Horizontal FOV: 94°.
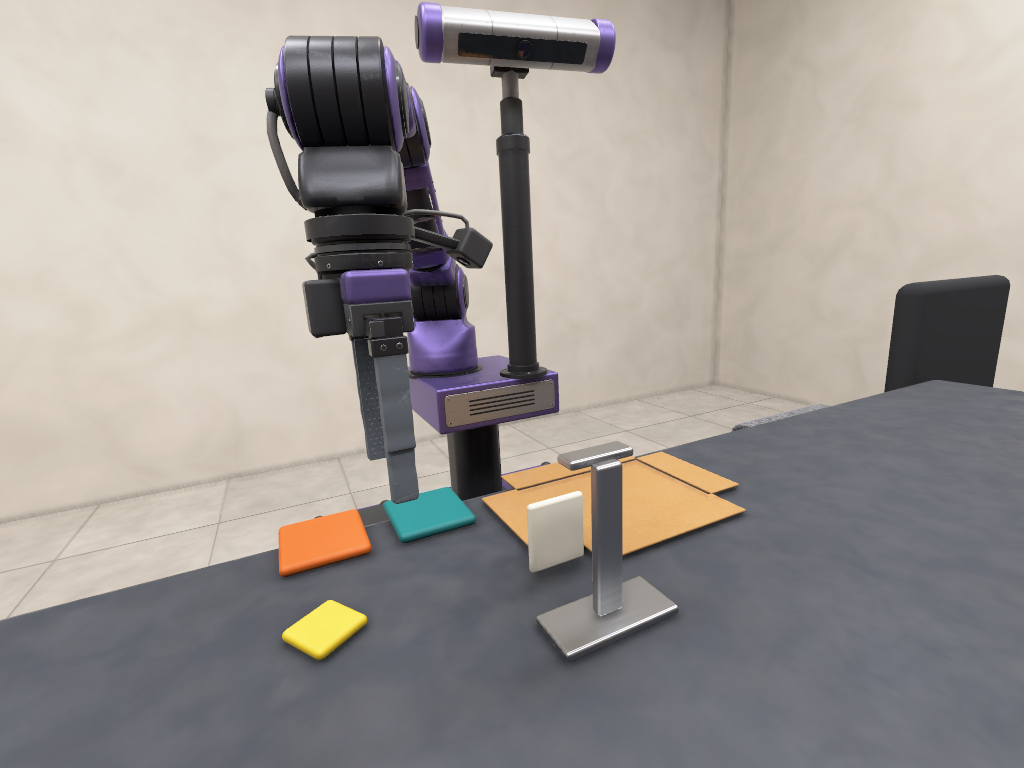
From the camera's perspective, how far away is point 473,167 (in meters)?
3.093

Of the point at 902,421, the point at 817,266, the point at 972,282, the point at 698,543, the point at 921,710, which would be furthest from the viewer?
the point at 817,266

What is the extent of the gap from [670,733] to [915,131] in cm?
379.3

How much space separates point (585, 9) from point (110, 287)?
10.982ft

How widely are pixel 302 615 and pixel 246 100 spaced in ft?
9.666

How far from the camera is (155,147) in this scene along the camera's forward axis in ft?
7.812

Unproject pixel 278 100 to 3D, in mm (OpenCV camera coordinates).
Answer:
(-137, -166, 281)

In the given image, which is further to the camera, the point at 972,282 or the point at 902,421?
the point at 972,282

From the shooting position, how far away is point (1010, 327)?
8.411 ft

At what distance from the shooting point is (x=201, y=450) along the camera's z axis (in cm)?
269.9

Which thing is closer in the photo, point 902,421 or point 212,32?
point 902,421

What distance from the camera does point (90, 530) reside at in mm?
2250

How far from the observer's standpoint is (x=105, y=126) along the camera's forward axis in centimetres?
228.7

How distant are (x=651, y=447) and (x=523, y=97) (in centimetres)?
241.8

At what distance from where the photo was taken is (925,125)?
9.077ft

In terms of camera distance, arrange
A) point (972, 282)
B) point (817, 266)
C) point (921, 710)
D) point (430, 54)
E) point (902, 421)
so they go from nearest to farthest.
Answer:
point (921, 710), point (430, 54), point (902, 421), point (972, 282), point (817, 266)

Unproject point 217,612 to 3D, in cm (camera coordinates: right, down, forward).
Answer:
(-26.4, 20.5, 42.9)

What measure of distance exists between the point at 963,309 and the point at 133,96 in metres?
3.369

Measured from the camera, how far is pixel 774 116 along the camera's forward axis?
11.655 ft

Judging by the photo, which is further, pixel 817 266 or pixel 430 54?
pixel 817 266

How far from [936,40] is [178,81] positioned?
4.056 m

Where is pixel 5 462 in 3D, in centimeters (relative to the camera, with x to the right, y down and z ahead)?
(-247.7, 38.4, 234.1)

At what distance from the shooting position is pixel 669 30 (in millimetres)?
3553
